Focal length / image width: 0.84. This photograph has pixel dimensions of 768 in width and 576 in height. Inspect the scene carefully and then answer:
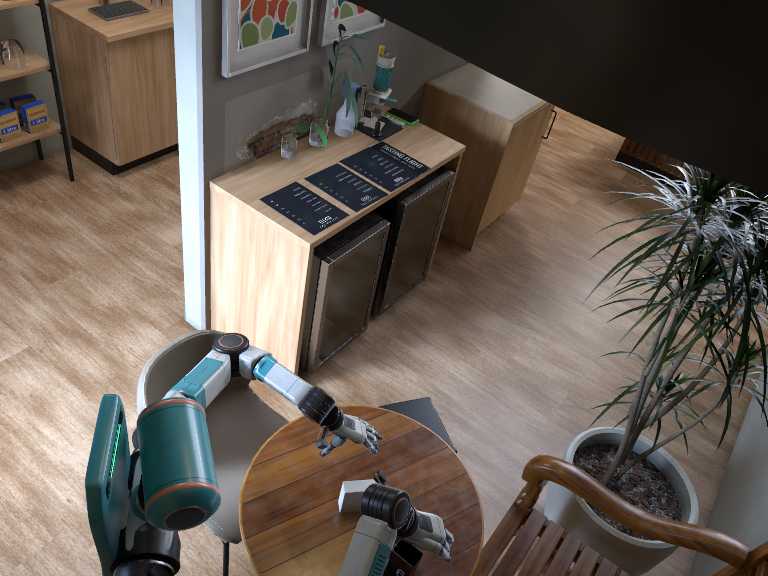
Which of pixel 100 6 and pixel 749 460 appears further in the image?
pixel 100 6

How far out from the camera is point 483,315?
11.899 ft

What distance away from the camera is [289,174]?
274.5 centimetres

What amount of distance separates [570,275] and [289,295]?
6.805 feet

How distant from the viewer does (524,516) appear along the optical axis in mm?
2221

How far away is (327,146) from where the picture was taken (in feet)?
9.738

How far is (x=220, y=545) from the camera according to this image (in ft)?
7.954

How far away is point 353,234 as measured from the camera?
2787 millimetres

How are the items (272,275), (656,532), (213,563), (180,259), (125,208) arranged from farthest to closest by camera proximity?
(125,208), (180,259), (272,275), (213,563), (656,532)

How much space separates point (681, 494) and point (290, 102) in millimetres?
2219

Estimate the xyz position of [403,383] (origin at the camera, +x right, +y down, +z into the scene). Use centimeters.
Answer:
(9.5, 46.3, 316.1)

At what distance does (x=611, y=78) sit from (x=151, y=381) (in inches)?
76.99

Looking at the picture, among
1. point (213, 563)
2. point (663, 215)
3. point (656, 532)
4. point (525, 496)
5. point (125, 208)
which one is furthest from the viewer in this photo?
point (125, 208)

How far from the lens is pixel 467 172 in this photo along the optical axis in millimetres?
3783

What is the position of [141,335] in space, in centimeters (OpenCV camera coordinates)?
(-115.4, 22.6, 310.1)

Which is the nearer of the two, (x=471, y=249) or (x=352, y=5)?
(x=352, y=5)

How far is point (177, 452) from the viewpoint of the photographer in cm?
119.3

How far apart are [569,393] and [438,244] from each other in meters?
1.249

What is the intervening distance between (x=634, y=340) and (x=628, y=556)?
1642 mm

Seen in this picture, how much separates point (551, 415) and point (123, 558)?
2.347 m

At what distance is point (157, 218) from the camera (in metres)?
3.763

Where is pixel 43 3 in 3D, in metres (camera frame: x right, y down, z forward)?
(-1.672, -1.397, 3.201)
